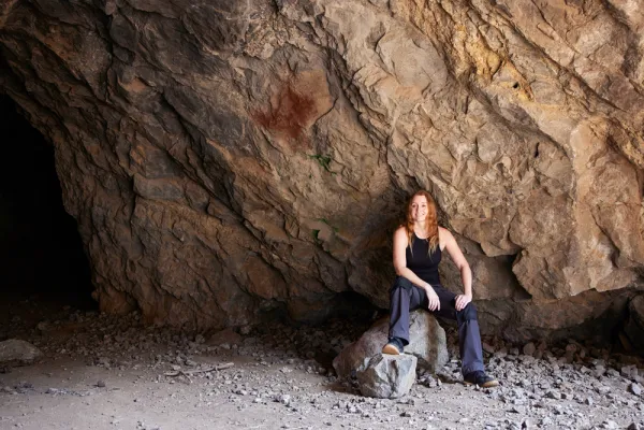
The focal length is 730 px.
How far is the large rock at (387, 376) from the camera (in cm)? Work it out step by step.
Opposite edges: (357, 376), (416, 376)
Physical size: about 36.8 cm
Size in pixels = 416 - 357 = 59 px
Depth = focal length * physical size / size in pixels = 730 * 36.8 / 59 = 455.3 cm
